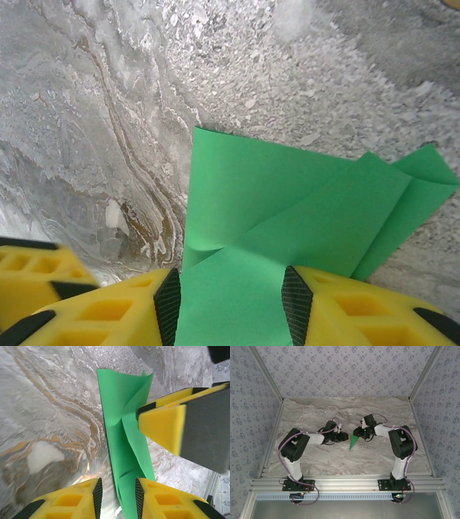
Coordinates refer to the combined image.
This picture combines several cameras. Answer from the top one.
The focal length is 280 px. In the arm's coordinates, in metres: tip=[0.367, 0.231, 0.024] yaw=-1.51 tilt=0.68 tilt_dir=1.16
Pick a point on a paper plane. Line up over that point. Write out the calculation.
Paper plane: pixel (287, 209)
Going straight down, the gripper lands at: (250, 267)
Error right in the image ≈ 0.015 m
Error up in the image ≈ 0.024 m
Image right, in the arm's axes = (cos(yaw), sin(yaw)) = (cos(-1.51), sin(-1.51)) = (0.061, -0.998)
Image up, in the arm's axes = (-sin(yaw), cos(yaw)) = (0.998, 0.061)
Move = error right × image right + error up × image up = 0.015 × (0.061, -0.998) + 0.024 × (0.998, 0.061) = (0.025, -0.014) m
Target = tip + move = (0.367, 0.231) + (0.025, -0.014) = (0.392, 0.217) m
Length of the move = √(0.025² + (-0.014)²) = 0.029 m
Lined up already (within 0.02 m)? 0.029 ≥ 0.02, so no
